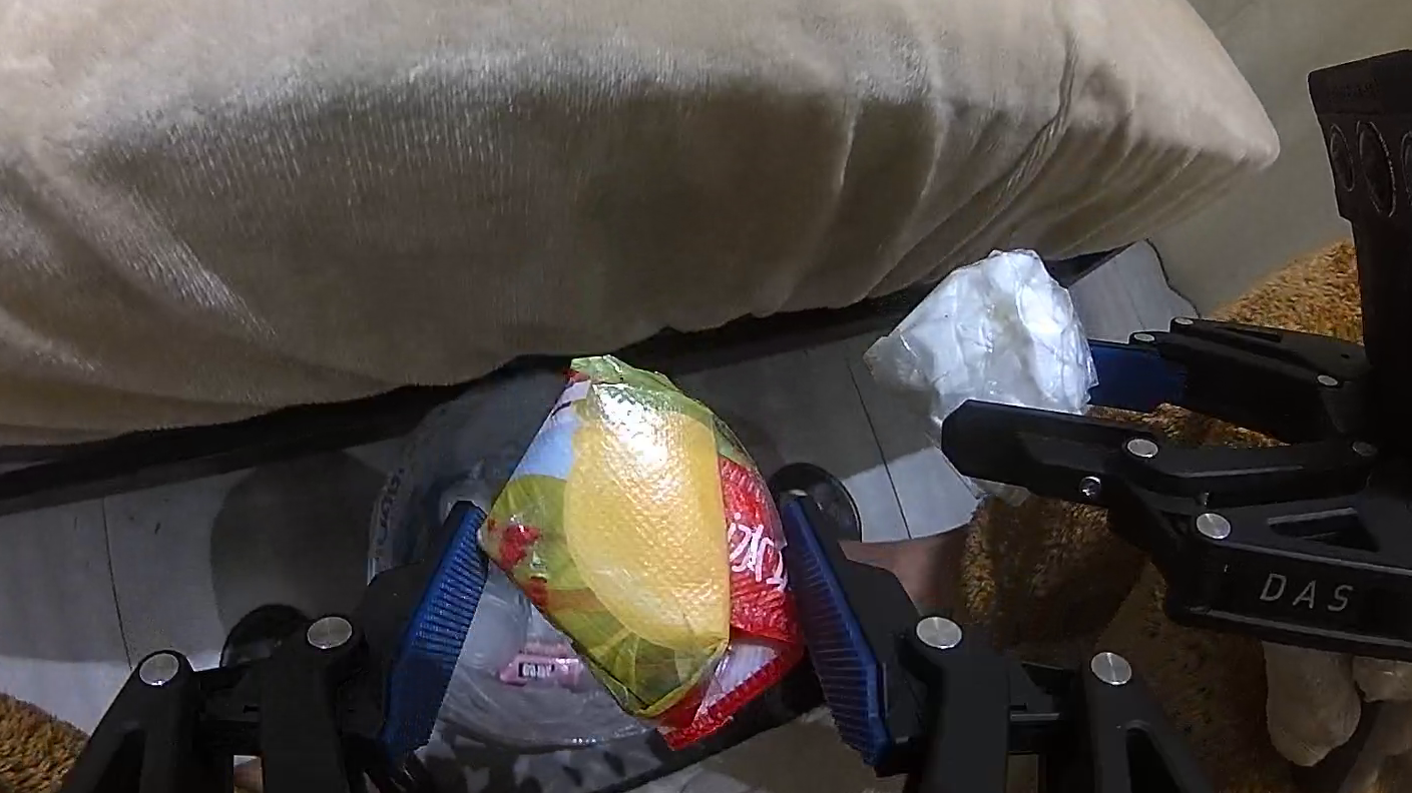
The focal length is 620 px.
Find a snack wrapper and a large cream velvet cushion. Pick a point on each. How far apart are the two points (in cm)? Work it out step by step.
Snack wrapper: pixel (637, 527), depth ≈ 10.3 cm
Large cream velvet cushion: pixel (293, 48), depth ≈ 9.6 cm
Offset in the image plane ≈ 11.2 cm
Depth offset = 10.3 - 9.6 = 0.7 cm
Total distance = sqrt(offset in the image plane^2 + depth offset^2) = sqrt(11.2^2 + 0.7^2) = 11.2 cm
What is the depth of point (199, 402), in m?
0.168
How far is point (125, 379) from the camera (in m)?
0.137
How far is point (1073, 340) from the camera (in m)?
0.122
